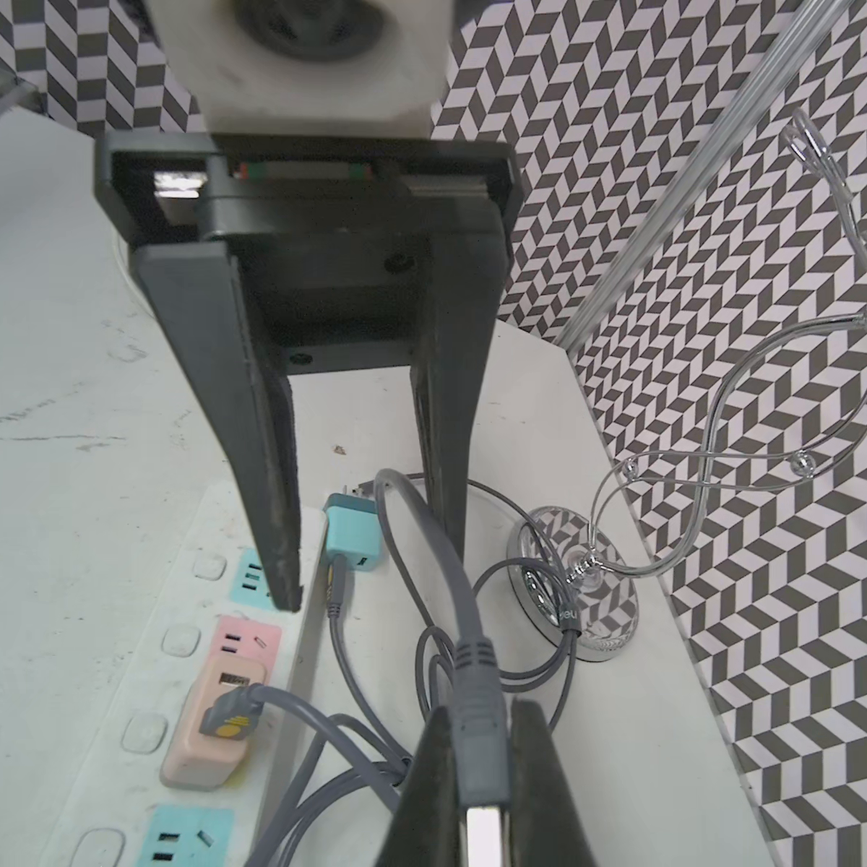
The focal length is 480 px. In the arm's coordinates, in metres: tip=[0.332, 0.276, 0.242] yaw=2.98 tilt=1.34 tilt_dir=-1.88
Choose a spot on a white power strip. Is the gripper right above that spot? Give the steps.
White power strip: at (118, 790)
Where the gripper would land: (452, 726)
Error right in the image ≈ -0.045 m
Error up in the image ≈ 0.028 m, after correcting for the viewing angle (in raw pixels, the point is below the landing spot)
Image right, in the arm's axes = (cos(yaw), sin(yaw)) = (cos(2.98), sin(2.98)) = (-0.987, 0.161)
Image up, in the arm's axes = (-sin(yaw), cos(yaw)) = (-0.161, -0.987)
Move = error right × image right + error up × image up = -0.045 × (-0.987, 0.161) + 0.028 × (-0.161, -0.987) = (0.040, -0.035) m
Target = tip + move = (0.332, 0.276) + (0.040, -0.035) = (0.372, 0.241) m
Distance to move = √(0.040² + (-0.035)²) = 0.053 m
Lined up (within 0.02 m)? 0.053 ≥ 0.02, so no
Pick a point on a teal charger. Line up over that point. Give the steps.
Teal charger: at (354, 525)
Where the gripper would land: (452, 726)
Error right in the image ≈ 0.038 m, after correcting for the viewing angle (in raw pixels, the point is left of the landing spot)
Error up in the image ≈ 0.201 m
Image right, in the arm's axes = (cos(yaw), sin(yaw)) = (cos(2.98), sin(2.98)) = (-0.987, 0.161)
Image up, in the arm's axes = (-sin(yaw), cos(yaw)) = (-0.161, -0.987)
Move = error right × image right + error up × image up = 0.038 × (-0.987, 0.161) + 0.201 × (-0.161, -0.987) = (-0.070, -0.192) m
Target = tip + move = (0.332, 0.276) + (-0.070, -0.192) = (0.262, 0.084) m
Distance to move = √((-0.070)² + (-0.192)²) = 0.204 m
Lined up to begin with (within 0.02 m)? 0.204 ≥ 0.02, so no
